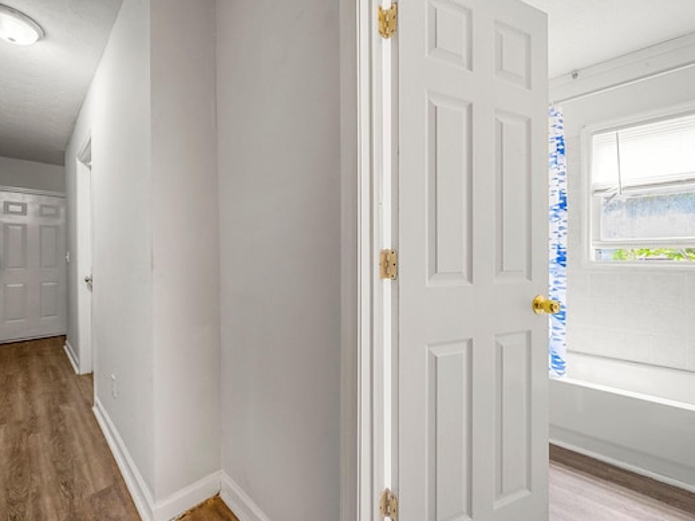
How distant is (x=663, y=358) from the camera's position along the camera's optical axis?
8.39 feet

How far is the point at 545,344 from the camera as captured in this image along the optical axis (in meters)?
1.46

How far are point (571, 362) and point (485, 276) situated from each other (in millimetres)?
2198

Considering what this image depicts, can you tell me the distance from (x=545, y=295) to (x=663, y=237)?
5.85 feet

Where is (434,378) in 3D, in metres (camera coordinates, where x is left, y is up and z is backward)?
(-0.26, -0.37, -1.14)

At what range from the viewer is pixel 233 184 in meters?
1.54

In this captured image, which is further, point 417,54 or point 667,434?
point 667,434

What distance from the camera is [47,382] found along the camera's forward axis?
3.03 m

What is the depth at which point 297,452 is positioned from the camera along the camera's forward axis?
1208mm

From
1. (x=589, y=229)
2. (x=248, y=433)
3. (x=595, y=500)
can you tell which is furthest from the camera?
(x=589, y=229)

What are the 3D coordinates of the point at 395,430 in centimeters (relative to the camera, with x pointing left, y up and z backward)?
(-14, -50, -106)

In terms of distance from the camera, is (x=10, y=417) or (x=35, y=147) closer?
(x=10, y=417)

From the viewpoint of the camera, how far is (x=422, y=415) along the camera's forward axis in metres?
1.11

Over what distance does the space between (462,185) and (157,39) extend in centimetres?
135

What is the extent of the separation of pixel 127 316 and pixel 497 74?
1.93 meters

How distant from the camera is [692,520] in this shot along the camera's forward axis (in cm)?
167

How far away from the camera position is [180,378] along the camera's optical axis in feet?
4.91

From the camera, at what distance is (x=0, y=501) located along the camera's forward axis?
4.90ft

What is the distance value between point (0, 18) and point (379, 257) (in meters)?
2.47

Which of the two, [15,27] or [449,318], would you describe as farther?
[15,27]

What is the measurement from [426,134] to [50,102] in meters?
3.44

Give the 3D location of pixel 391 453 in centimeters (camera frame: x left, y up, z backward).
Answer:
(-12, -56, -106)

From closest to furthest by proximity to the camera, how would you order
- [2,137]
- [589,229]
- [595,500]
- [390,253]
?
[390,253], [595,500], [589,229], [2,137]
